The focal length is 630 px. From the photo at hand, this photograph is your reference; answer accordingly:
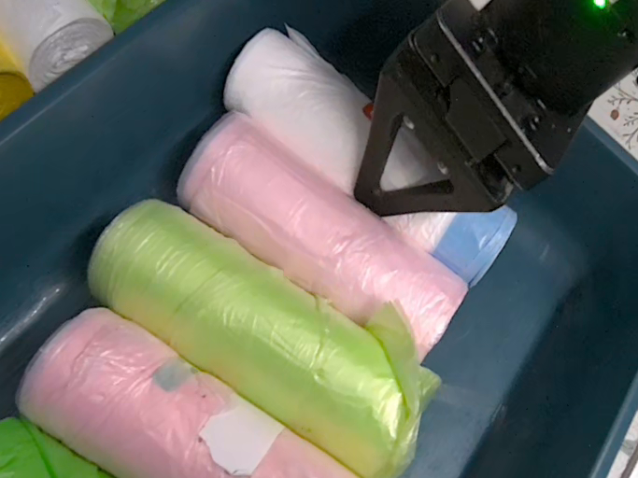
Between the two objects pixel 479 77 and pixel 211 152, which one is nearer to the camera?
pixel 479 77

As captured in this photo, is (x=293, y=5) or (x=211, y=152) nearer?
(x=211, y=152)

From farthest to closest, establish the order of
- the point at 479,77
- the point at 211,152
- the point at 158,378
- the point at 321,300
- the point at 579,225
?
the point at 579,225 > the point at 211,152 > the point at 321,300 > the point at 158,378 > the point at 479,77

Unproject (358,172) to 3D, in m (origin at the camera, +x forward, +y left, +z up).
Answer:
(0.296, -0.020, 0.027)

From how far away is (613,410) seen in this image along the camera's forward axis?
0.790 feet

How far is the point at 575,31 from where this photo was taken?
0.208 metres

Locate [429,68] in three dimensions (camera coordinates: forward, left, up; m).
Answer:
(0.230, -0.041, 0.056)

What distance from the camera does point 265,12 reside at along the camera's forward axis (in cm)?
32.9

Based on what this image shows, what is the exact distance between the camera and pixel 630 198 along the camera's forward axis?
0.297 m

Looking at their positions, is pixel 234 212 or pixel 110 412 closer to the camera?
pixel 110 412

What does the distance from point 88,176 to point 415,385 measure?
16.0 centimetres

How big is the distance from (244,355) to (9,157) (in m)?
0.104

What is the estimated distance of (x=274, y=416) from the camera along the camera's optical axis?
241 millimetres

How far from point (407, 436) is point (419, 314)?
0.052 meters

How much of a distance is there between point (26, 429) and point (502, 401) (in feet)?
0.676

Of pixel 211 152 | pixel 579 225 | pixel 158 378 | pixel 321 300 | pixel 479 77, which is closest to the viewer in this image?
pixel 479 77

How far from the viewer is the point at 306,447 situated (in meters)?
0.233

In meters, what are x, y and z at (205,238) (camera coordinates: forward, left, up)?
(0.271, 0.043, -0.002)

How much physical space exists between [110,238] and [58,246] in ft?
0.147

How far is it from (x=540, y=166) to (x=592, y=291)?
13.9 centimetres

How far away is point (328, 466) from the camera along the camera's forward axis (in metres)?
0.230

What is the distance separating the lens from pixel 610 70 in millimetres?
212

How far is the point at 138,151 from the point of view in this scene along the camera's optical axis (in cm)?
31.0
